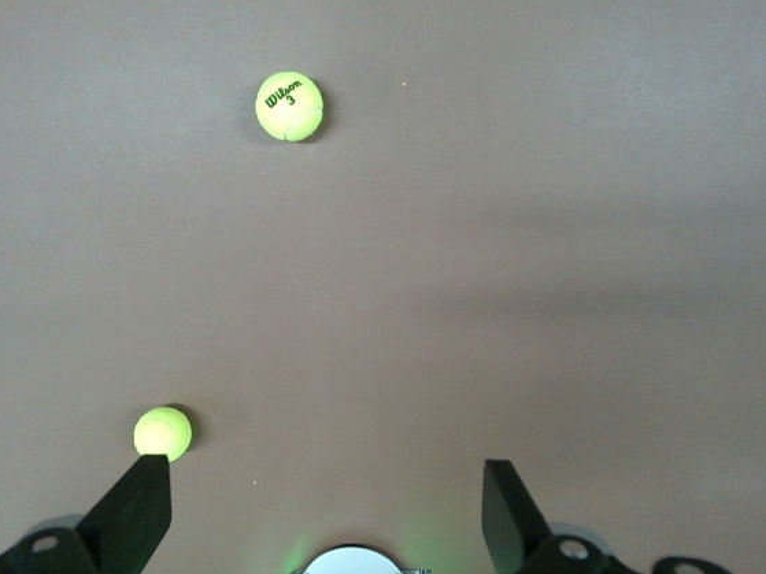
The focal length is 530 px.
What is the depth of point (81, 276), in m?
0.64
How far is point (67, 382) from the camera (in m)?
0.68
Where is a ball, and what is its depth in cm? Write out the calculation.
Position in the image: (288, 100)
Endpoints: (289, 71), (289, 140)
Size in pixels = 140 − 71 = 69 px
Actual size ≈ 6.6 cm
Distance from the camera = focal length × actual size / size in pixels = 530 × 6.6 / 69 = 50.7 cm
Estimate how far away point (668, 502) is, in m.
0.70
